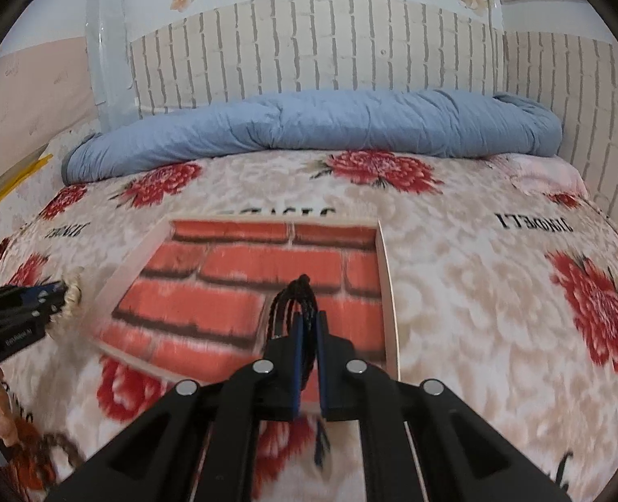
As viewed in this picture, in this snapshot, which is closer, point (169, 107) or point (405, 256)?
point (405, 256)

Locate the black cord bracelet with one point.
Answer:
(295, 301)

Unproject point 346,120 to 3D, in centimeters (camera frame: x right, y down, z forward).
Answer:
(10.2, -35.3, 60.5)

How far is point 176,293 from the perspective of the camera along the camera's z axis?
10.60 inches

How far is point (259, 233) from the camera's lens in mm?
352

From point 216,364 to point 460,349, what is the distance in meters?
0.232

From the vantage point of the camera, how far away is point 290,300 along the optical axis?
0.144 metres

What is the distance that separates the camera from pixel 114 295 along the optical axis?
0.245 meters

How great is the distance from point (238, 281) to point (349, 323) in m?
0.136

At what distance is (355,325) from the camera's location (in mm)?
234

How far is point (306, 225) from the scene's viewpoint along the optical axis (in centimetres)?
33.9

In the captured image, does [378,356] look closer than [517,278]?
Yes

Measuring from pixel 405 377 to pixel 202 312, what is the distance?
0.215 metres

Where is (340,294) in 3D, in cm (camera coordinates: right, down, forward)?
(3.4, 4.7, 26.6)

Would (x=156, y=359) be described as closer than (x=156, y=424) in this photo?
No

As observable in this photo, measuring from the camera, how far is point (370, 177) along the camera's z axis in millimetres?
489

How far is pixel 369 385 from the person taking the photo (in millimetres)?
64

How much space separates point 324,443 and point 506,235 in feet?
1.341
